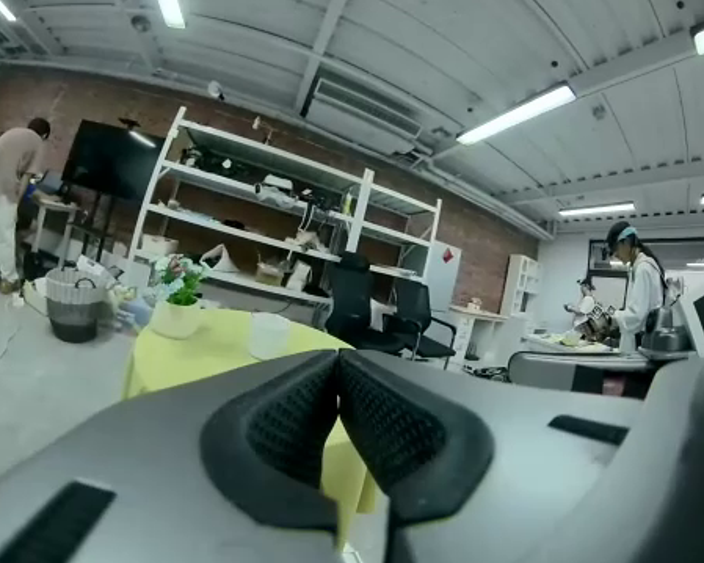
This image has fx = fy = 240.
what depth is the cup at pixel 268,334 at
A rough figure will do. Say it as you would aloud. fifty-five centimetres
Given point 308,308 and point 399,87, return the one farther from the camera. point 308,308
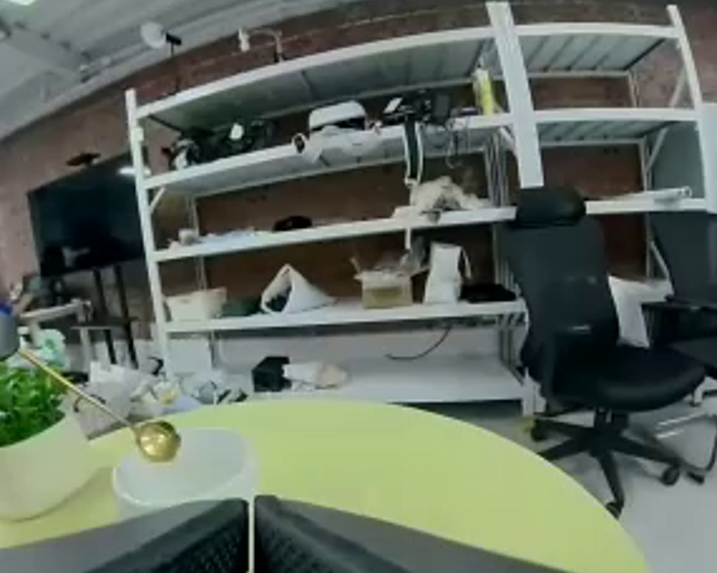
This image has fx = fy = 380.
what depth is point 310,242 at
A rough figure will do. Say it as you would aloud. two hundred sixty-six centimetres
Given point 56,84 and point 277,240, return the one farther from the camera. point 56,84
